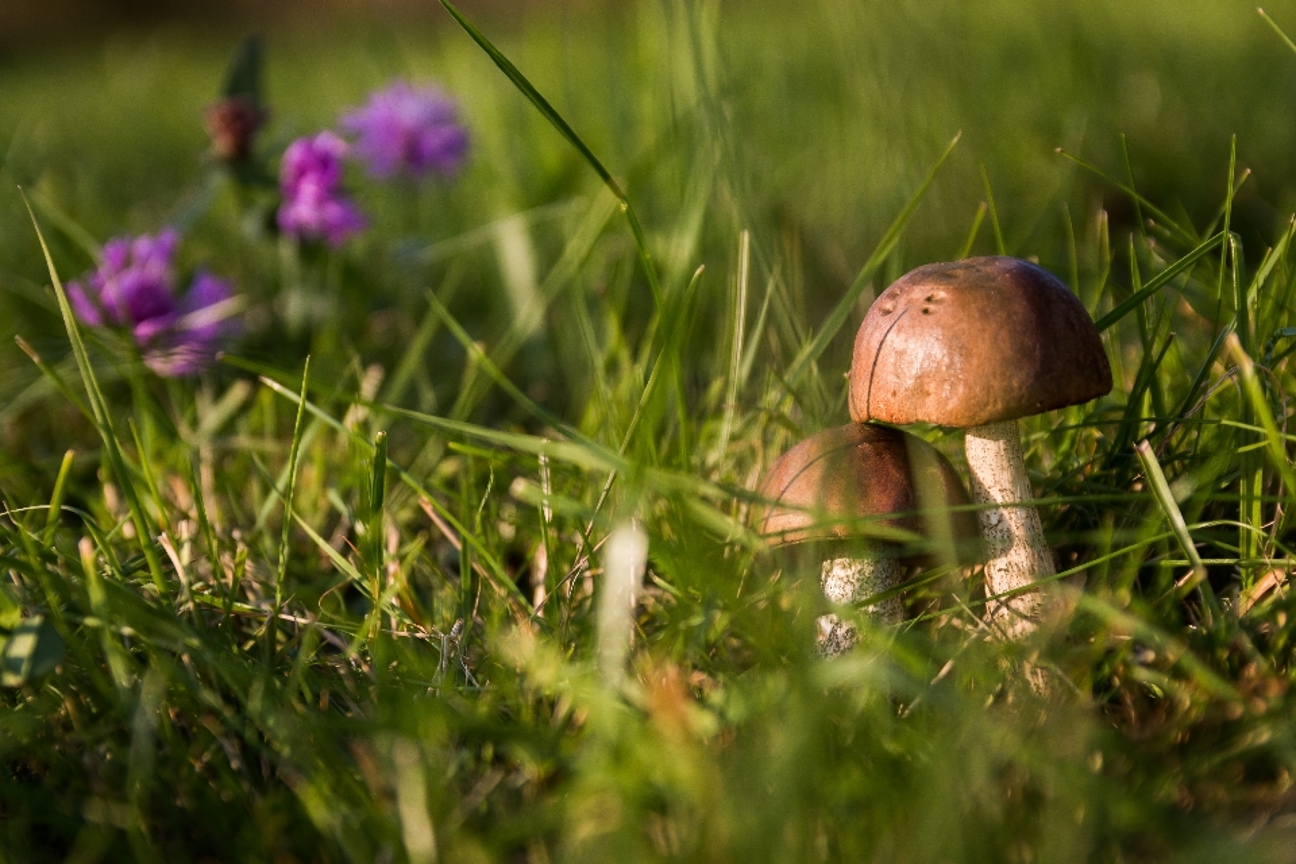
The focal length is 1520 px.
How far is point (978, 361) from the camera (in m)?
0.284
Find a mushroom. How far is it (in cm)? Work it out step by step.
Location: (983, 389)
Endpoints: (953, 262), (1032, 627)
Span in pixels = sqrt((1032 - 953)^2 + (627 - 262)^2) = 373 px
Real span ≈ 7.1 cm
Depth = focal length * real span / span in pixels = 1520 * 7.1 / 373 = 28.9 cm
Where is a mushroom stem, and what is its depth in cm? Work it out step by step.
Location: (1007, 525)
Endpoints: (991, 423), (1023, 633)
Span in pixels = sqrt((1023 - 991)^2 + (633 - 423)^2) = 212 px
Real span ≈ 4.3 cm
Depth = focal length * real span / span in pixels = 1520 * 4.3 / 212 = 30.8 cm
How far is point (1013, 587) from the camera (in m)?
0.305
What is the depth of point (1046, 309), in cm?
28.7
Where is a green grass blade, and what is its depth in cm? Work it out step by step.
Location: (104, 416)
Endpoints: (23, 193), (165, 594)
Span in pixels = sqrt((165 - 23)^2 + (594 - 193)^2) = 425 px
Real span ≈ 8.6 cm
Depth = focal length * real span / span in pixels = 1520 * 8.6 / 425 = 30.8 cm
